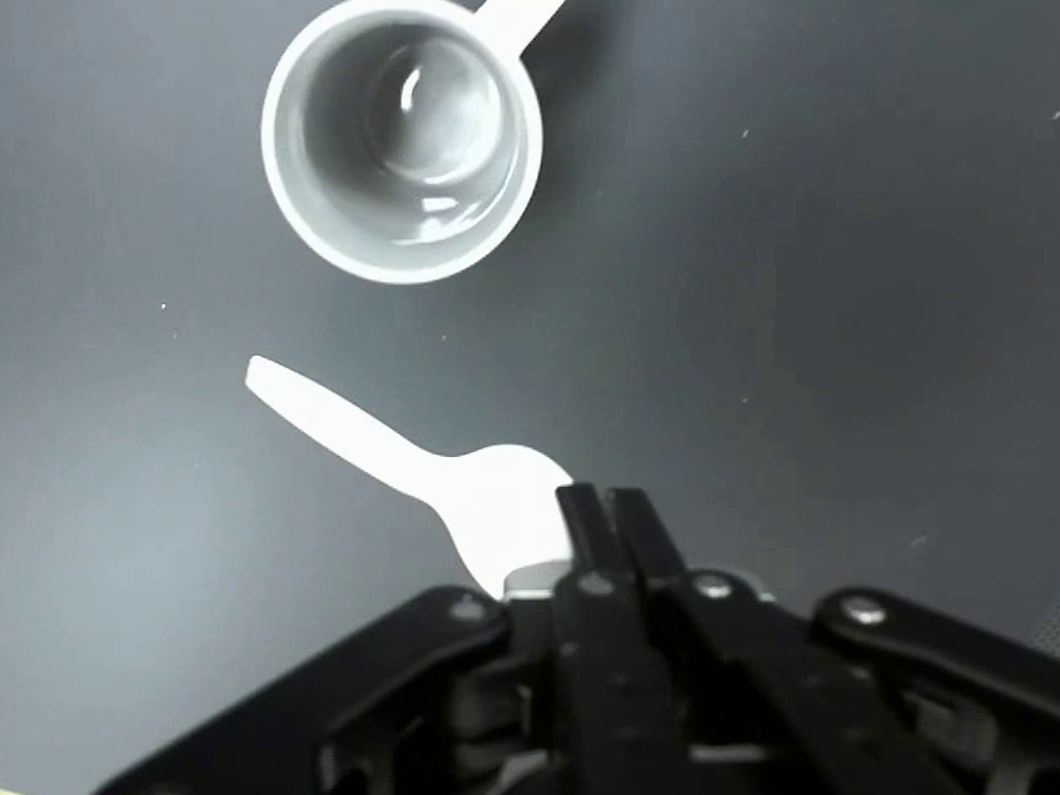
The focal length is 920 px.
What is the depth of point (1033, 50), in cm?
37.2
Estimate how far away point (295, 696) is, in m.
0.102
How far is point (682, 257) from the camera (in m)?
0.415
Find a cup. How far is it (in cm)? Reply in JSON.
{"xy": [399, 102], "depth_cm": 38.8}
